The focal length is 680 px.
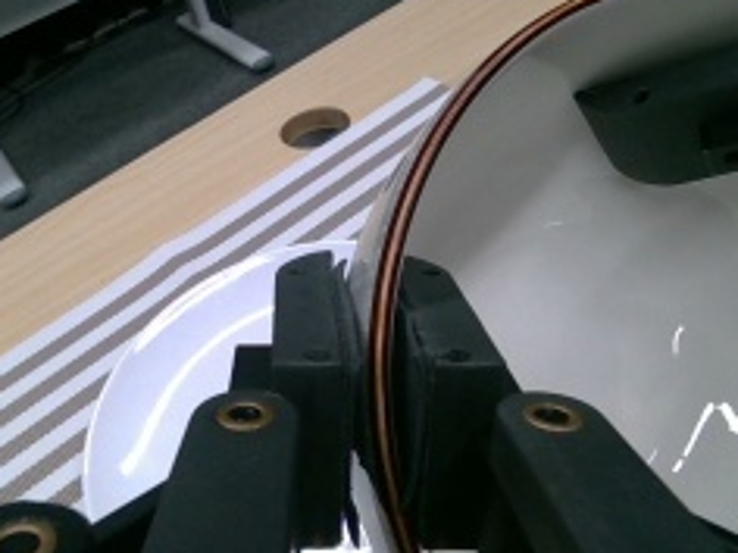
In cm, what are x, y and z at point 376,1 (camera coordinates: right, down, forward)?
(1.8, -83.9, 207.9)

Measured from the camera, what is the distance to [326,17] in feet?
6.781

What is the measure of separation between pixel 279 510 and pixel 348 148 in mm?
405

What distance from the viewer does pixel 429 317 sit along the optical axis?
8.5 centimetres

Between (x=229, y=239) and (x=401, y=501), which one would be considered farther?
(x=229, y=239)

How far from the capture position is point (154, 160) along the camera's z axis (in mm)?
477

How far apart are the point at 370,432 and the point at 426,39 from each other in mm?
504

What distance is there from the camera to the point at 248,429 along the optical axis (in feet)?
0.219

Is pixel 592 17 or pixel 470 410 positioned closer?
pixel 470 410

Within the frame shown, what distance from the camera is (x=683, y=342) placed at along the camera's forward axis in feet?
0.502

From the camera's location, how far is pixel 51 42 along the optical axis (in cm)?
207.4

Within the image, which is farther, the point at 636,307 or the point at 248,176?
the point at 248,176

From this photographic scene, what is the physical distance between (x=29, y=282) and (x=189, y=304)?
134 mm

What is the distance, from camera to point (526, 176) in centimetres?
13.2

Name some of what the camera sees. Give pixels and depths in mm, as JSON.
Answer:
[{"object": "white plate", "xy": [170, 404], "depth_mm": 309}]

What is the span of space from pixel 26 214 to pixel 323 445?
170.5cm

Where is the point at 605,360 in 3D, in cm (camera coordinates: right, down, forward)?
(5.0, 1.8, 15.1)

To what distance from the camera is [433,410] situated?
75 mm
